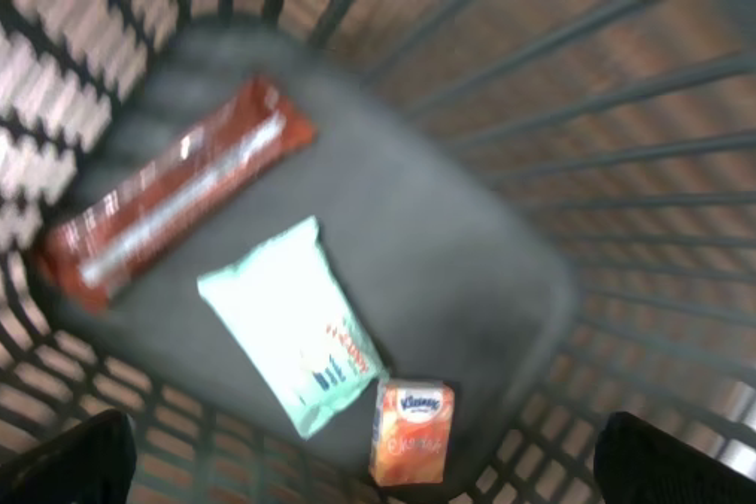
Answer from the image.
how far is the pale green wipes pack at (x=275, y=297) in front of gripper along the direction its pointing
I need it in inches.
8.1
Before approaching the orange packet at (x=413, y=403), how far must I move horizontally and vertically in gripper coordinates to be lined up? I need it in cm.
3.7 right / 16.8 down
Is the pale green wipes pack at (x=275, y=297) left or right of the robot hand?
left
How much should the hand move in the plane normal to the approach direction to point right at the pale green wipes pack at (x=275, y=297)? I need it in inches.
2.3 left / 3.3 down
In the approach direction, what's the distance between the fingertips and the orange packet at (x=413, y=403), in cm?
20.0
